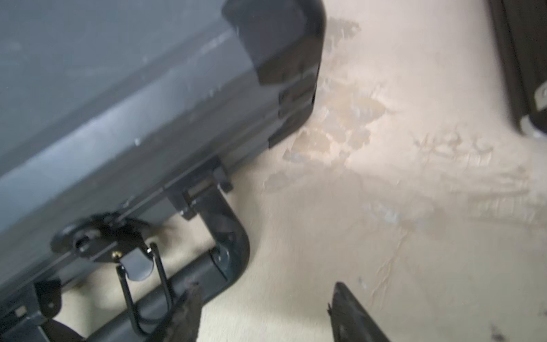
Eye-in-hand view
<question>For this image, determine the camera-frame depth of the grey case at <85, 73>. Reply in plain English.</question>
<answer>From the lens, the grey case at <85, 73> is about 0.097 m away.</answer>
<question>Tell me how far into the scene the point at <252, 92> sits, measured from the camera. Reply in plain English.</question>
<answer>The range from the camera to the point at <252, 92> is 0.112 m.</answer>
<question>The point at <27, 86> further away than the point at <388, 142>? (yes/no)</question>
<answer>No.</answer>
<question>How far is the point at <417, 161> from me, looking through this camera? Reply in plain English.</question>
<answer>The point at <417, 161> has a depth from the camera of 0.178 m.</answer>
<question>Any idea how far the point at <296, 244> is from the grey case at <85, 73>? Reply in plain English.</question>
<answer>The direct distance between the point at <296, 244> and the grey case at <85, 73> works out to 0.149 m.</answer>
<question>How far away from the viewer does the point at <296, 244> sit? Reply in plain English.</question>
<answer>The z-distance from the camera to the point at <296, 244> is 0.166 m.</answer>
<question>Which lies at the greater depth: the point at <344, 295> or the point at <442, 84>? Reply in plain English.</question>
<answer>Looking at the point at <344, 295> and the point at <442, 84>, the one further back is the point at <442, 84>.</answer>
